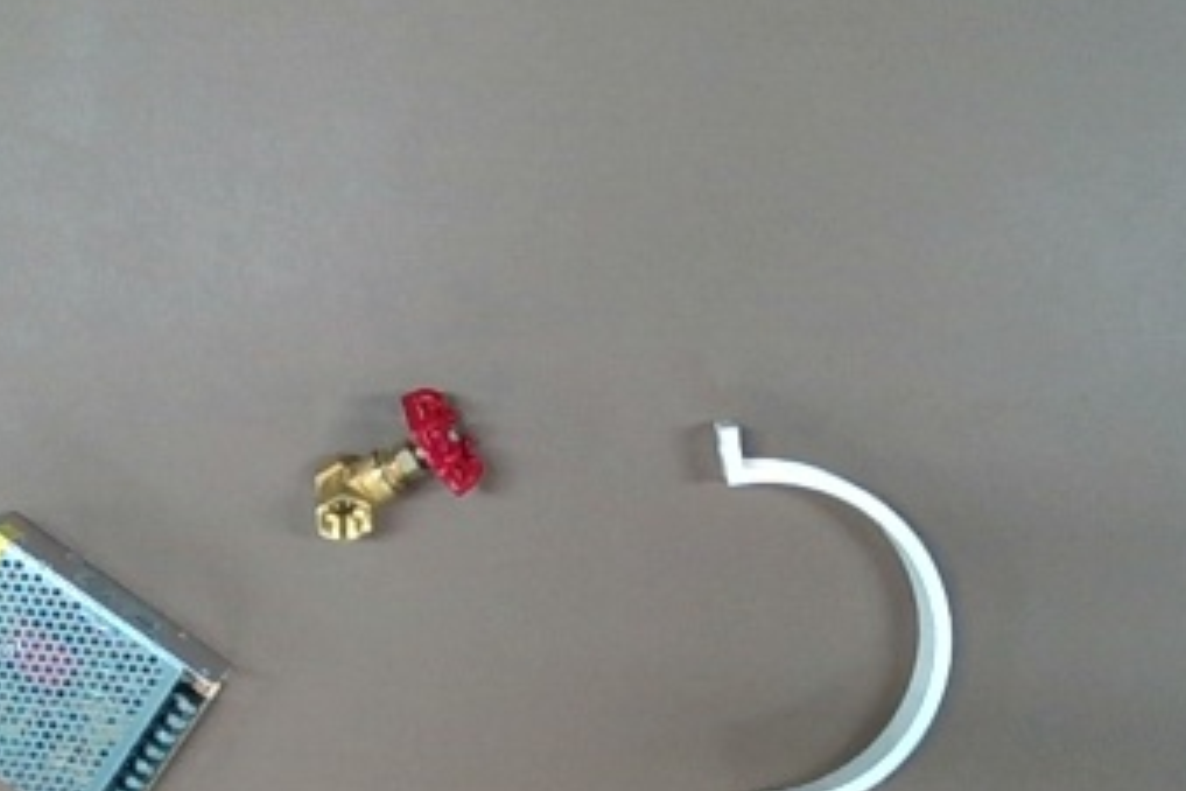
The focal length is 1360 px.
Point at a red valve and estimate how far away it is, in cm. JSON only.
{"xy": [439, 439], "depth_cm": 57.9}
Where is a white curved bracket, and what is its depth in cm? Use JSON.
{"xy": [897, 740], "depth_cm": 60.8}
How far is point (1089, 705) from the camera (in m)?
0.621
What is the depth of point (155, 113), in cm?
61.1
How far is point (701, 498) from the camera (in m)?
0.620
